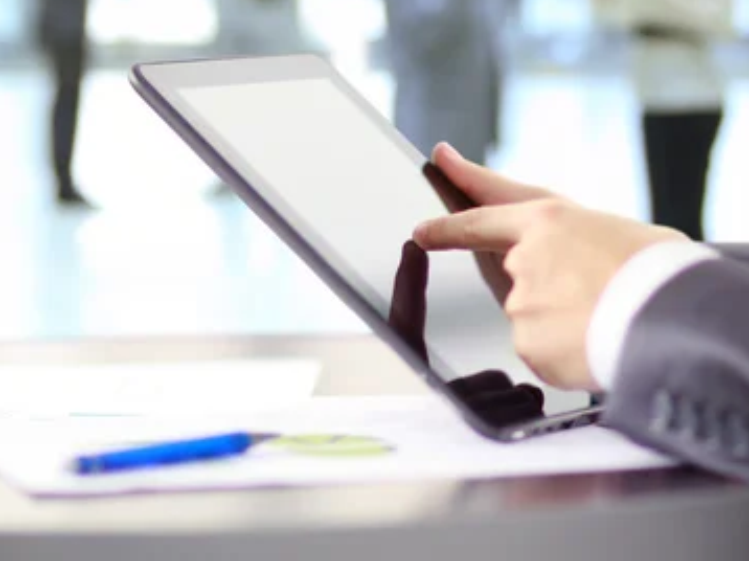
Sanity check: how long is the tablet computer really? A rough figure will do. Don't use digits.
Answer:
twenty-seven centimetres
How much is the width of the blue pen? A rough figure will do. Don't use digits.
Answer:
one centimetre
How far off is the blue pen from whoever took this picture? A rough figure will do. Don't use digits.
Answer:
one hundred thirty centimetres
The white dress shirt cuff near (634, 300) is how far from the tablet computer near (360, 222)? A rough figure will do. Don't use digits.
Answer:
twenty centimetres
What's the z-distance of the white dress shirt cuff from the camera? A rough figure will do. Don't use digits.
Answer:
one hundred twenty-four centimetres
